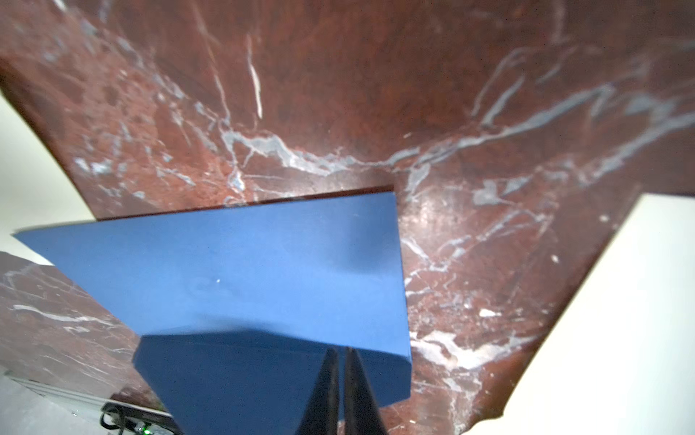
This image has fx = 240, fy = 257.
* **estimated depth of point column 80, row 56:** 0.08 m
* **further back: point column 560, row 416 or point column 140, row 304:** point column 140, row 304
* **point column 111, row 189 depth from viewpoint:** 0.11 m
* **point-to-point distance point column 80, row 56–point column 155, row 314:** 0.16 m
